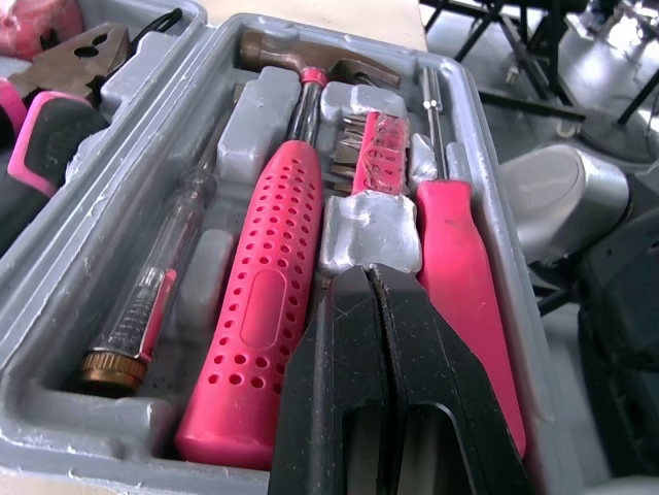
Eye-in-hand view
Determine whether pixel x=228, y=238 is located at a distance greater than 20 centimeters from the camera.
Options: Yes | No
No
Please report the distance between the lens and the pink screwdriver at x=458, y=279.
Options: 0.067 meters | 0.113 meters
0.113 meters
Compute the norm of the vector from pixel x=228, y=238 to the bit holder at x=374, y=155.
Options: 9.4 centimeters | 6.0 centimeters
6.0 centimeters
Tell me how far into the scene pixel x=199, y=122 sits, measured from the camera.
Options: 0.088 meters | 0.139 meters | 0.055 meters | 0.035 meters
0.139 meters
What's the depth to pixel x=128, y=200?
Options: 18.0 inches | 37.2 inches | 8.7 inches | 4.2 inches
4.2 inches
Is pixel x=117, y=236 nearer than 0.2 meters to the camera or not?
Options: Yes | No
Yes
